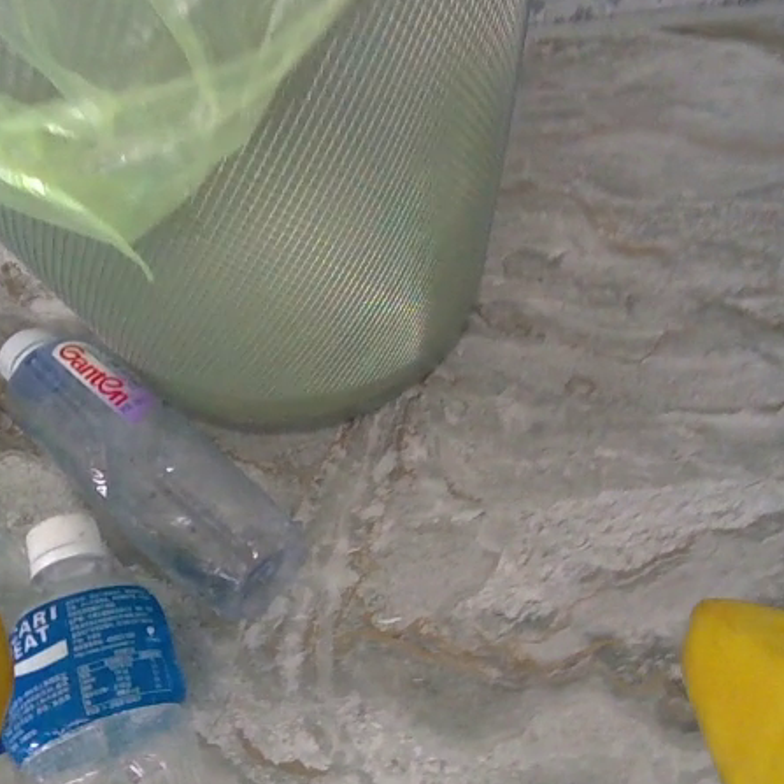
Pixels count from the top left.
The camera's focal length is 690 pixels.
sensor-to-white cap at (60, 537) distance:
28 cm
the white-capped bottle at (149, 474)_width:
6 cm
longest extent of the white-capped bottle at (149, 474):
18 cm
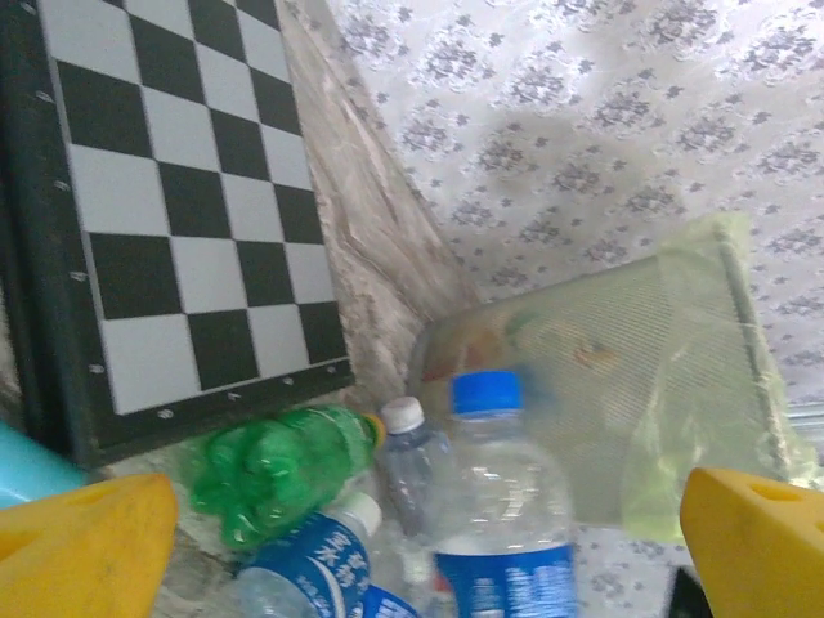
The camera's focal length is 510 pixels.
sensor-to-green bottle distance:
24 cm
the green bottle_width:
5 cm
